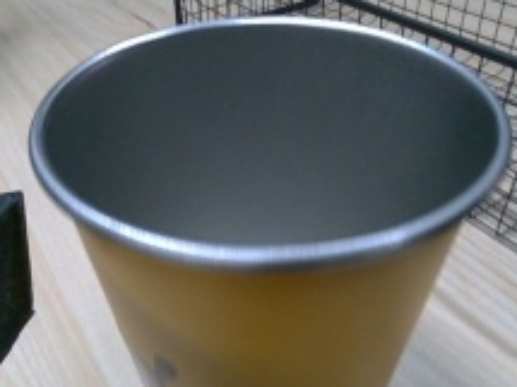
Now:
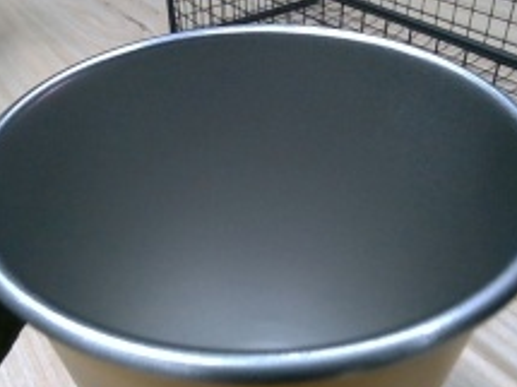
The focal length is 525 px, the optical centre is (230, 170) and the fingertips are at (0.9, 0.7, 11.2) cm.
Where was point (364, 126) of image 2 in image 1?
[356, 103]
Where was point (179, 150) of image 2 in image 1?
[196, 121]
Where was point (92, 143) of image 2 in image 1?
[124, 111]
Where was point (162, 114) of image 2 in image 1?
[182, 89]
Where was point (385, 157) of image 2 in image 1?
[374, 130]
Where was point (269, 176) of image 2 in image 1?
[274, 146]
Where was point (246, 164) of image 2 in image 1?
[254, 136]
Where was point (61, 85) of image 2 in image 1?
[98, 66]
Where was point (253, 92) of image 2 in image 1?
[262, 71]
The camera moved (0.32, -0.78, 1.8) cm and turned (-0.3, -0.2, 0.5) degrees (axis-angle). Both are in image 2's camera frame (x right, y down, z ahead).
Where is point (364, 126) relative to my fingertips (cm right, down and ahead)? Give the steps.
Match in image 1: (356, 103)
Lens distortion: small
Corrected for the turn = (356, 103) rotated by (0.3, 0.2, -0.5) degrees = (357, 99)
Disparity in y = 99 - 126 = -27 px
Pixels from centre = 99 - 170 = -71 px
Depth = (focal length * move down - pixels from centre * move ahead) / disparity = (525 * (-0.78) - (-71) * 1.8) / (-27) = (-409.5 - (-127.8)) / (-27) = -281.7 / (-27) = 10.4 cm
Right of the camera = (x - centre x) * depth / focal length = (364 - 230) * 10.4 / 525 = 2.7 cm
Down from the camera = (y - centre y) * depth / focal length = (126 - 170) * 10.4 / 525 = -0.9 cm
Offset = (right, down, depth) - fingertips = (2.7, -0.9, 10.4) - (0.9, 0.7, 11.2) = (1.8, -1.6, -0.8) cm
Between the fingers? maybe
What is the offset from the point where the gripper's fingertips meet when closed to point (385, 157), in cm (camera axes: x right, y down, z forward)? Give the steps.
Match in image 1: (374, 130)
Lens distortion: small
Corrected for the turn = (374, 130) rotated by (0.3, 0.2, -0.5) degrees = (376, 126)
Disparity in y = 126 - 157 = -31 px
Pixels from centre = 126 - 170 = -44 px
Depth = (focal length * move down - pixels from centre * move ahead) / disparity = (525 * (-0.78) - (-44) * 1.8) / (-31) = (-409.5 - (-79.2)) / (-31) = -330.3 / (-31) = 10.7 cm
Right of the camera = (x - centre x) * depth / focal length = (385 - 230) * 10.7 / 525 = 3.2 cm
Down from the camera = (y - centre y) * depth / focal length = (157 - 170) * 10.7 / 525 = -0.3 cm
Offset = (right, down, depth) - fingertips = (3.2, -0.3, 10.7) - (0.9, 0.7, 11.2) = (2.3, -1.0, -0.5) cm
Between the fingers? maybe
